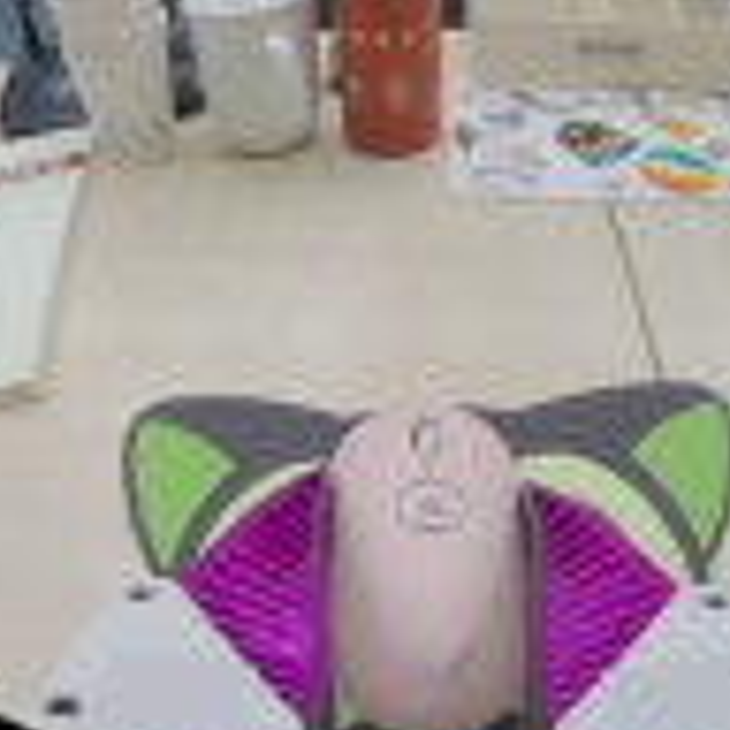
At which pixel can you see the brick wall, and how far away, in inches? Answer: I can't answer that: there isn't a brick wall in the photo.
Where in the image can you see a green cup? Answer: I can't see the green cup here.
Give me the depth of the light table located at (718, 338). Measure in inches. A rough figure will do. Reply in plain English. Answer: The depth is 11 inches.
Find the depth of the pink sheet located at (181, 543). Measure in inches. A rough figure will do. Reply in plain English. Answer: I don't see any pink sheet in this image.
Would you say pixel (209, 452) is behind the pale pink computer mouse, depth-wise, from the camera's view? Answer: yes
